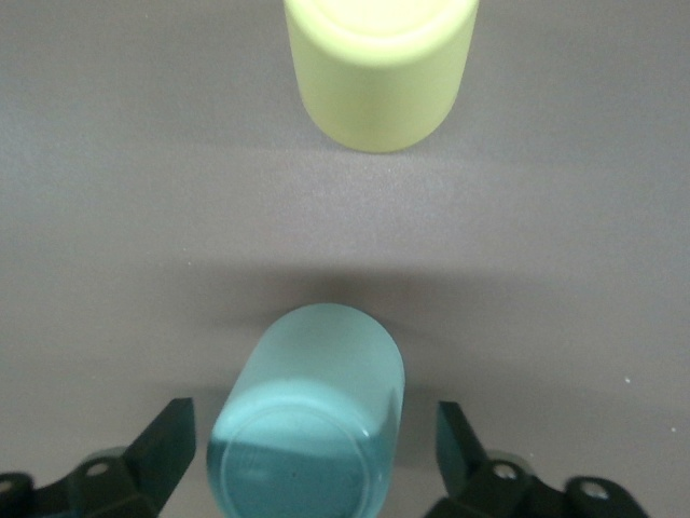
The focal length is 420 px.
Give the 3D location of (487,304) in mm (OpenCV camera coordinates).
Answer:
(66, 21, 196)

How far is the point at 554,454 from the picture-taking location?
0.649ft

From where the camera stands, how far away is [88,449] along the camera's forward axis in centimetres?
21.3

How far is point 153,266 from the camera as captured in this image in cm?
20.4

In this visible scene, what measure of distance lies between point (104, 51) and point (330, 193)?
0.13 m

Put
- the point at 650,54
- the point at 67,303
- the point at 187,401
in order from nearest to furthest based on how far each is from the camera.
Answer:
the point at 187,401 → the point at 650,54 → the point at 67,303

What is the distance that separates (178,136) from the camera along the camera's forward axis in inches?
7.86

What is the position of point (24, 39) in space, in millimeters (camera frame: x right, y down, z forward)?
(-157, -107, 201)

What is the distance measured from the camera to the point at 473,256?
19.5 cm

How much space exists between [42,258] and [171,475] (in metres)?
0.14

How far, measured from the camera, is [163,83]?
19.9 centimetres

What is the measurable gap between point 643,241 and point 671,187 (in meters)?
0.03

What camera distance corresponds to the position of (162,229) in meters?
0.20

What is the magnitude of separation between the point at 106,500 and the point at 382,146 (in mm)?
154

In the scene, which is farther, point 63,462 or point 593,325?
point 63,462

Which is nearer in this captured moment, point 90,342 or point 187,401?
point 187,401

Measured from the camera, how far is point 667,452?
19.4cm
